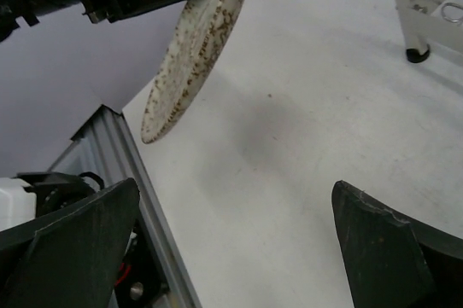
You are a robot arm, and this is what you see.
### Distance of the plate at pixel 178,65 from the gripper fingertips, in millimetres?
Approximately 171 millimetres

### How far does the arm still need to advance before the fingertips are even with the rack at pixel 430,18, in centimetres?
Approximately 17.9 centimetres

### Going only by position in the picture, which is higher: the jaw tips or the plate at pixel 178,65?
The plate at pixel 178,65

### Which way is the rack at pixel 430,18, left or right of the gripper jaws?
Right

